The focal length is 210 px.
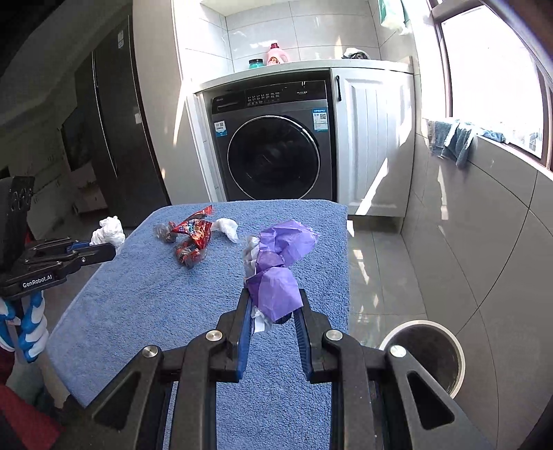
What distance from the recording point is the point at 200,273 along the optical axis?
0.378 m

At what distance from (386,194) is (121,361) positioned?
48.63 inches

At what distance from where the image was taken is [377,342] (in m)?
0.652

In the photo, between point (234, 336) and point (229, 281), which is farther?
point (229, 281)

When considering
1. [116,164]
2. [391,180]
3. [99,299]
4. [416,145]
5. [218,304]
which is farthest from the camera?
[116,164]

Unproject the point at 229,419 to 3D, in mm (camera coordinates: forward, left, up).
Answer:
(169, 47, -195)

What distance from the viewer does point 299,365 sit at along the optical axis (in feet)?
0.717

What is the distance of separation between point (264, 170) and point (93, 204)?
2.725 metres

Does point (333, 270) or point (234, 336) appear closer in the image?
point (234, 336)

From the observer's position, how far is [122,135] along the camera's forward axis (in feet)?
3.583

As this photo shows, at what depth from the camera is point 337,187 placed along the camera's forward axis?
106.5cm

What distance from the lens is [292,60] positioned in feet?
3.657

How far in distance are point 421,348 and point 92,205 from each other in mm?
3580

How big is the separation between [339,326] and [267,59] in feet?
5.494

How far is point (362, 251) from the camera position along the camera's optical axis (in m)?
1.066

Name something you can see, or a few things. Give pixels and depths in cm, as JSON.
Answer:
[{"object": "crumpled purple wrapper", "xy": [277, 270], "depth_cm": 11.1}, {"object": "dark fridge", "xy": [114, 121], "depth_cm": 102.8}, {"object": "round bin", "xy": [429, 357], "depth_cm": 41.1}]

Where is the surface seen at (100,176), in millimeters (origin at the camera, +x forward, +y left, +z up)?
(1385, 1556, 589)

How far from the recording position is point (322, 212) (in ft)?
1.596
